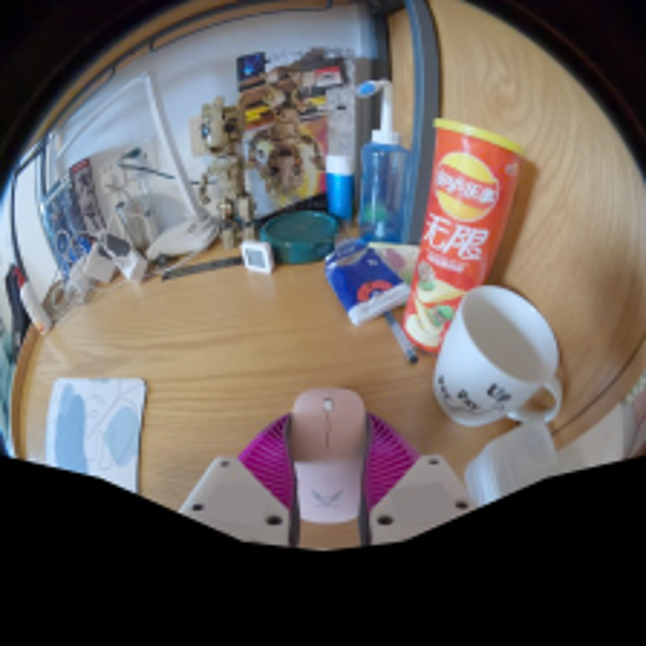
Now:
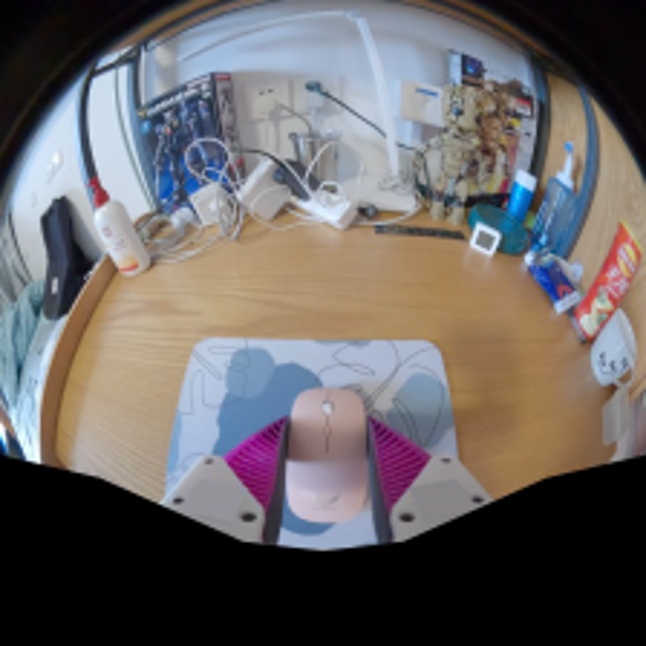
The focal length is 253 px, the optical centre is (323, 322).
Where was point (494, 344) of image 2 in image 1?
[204, 381]
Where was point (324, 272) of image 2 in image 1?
[111, 326]
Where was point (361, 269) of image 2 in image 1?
[131, 319]
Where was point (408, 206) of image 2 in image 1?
[196, 244]
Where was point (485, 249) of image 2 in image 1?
[261, 267]
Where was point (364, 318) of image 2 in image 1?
[115, 362]
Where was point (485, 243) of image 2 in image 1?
[258, 261]
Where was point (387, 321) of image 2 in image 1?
[125, 363]
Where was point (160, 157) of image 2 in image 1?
[55, 238]
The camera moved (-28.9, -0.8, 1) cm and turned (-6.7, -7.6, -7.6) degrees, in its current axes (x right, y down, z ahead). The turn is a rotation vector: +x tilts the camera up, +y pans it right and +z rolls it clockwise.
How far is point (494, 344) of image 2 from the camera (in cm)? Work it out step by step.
Match in image 1: (204, 381)
Lens distortion: too large to triangulate
Estimated depth ≈ 23.9 cm
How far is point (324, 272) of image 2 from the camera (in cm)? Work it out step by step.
Match in image 1: (111, 326)
Lens distortion: too large to triangulate
Estimated depth ≈ 31.7 cm
